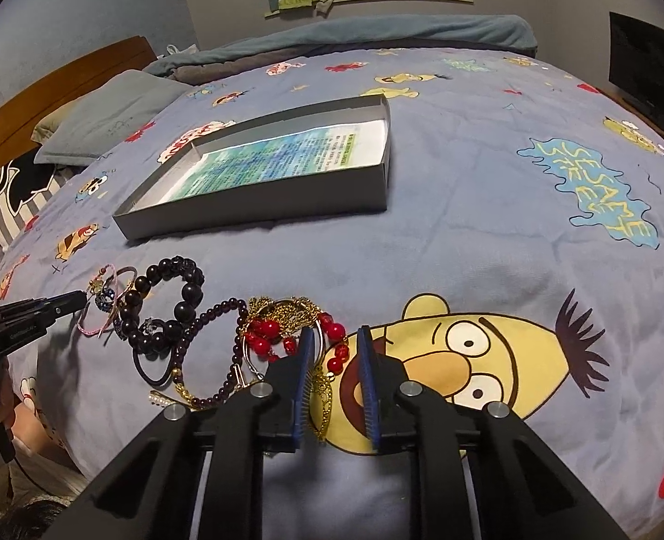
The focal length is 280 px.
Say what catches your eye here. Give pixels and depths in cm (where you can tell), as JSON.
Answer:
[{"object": "wooden headboard", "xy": [37, 103]}, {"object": "blue cartoon-print bedsheet", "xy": [475, 205], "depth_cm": 18.1}, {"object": "dark purple bead string", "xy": [217, 334]}, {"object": "pearl clip", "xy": [159, 397], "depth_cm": 14.9}]

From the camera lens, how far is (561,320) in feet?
0.380

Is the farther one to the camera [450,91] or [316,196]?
[450,91]

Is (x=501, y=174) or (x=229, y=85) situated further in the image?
(x=229, y=85)

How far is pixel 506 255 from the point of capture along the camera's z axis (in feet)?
0.452

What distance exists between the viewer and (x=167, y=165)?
0.331 metres

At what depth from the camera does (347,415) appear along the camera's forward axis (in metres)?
0.123

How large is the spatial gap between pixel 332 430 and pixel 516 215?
0.593 ft

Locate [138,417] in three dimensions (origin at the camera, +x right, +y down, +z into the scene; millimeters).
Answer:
(-134, 102, 142)

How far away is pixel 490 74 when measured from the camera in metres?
0.450

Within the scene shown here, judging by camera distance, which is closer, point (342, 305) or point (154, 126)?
point (342, 305)

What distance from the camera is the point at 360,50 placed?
0.874 metres

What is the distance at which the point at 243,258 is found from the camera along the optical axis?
0.194m

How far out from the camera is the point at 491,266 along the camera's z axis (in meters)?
0.136

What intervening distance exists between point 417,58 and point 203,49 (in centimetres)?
221.9

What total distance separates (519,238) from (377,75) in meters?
0.548

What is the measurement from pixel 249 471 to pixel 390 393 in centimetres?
4.7

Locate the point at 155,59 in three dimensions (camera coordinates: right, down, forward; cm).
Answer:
(-117.0, -139.0, 120.6)
